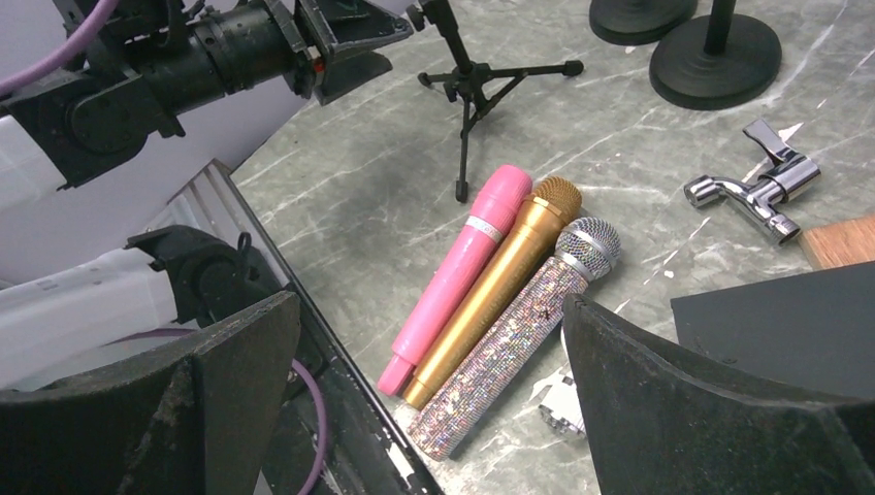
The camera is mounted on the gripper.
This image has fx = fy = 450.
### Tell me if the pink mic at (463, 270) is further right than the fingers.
yes

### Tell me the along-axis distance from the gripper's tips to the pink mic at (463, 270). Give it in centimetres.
15.9 cm

